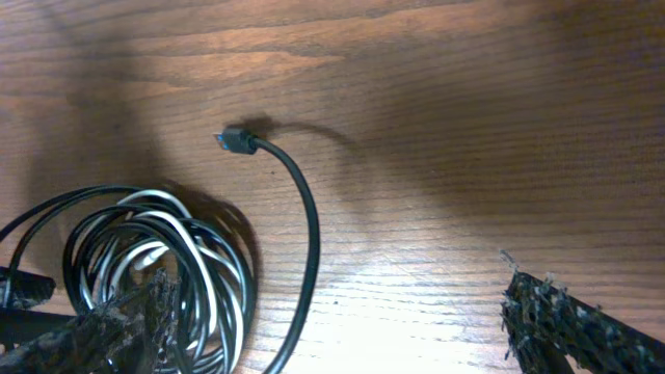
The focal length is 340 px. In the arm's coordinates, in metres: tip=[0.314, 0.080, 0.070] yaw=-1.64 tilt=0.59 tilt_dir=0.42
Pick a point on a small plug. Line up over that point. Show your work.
Small plug: pixel (234, 139)
Going straight down, the gripper lands at: (377, 267)
Gap right in the picture: about -0.079 m
Gap up in the picture: about 0.068 m
Picture right, in the arm's axes = (cos(yaw), sin(yaw)) = (cos(-1.64), sin(-1.64)) = (-0.069, -0.998)
Picture up, in the arm's axes = (-sin(yaw), cos(yaw)) = (0.998, -0.069)
Move = gap right * picture right + gap up * picture up = -0.079 * (-0.069, -0.998) + 0.068 * (0.998, -0.069) = (0.073, 0.074) m
Target = tip + move = (0.314, 0.080) + (0.073, 0.074) = (0.387, 0.154) m
Distance to move = sqrt(0.073^2 + 0.074^2) = 0.104 m
Lined up to begin with (within 0.02 m)? 0.104 >= 0.02, so no
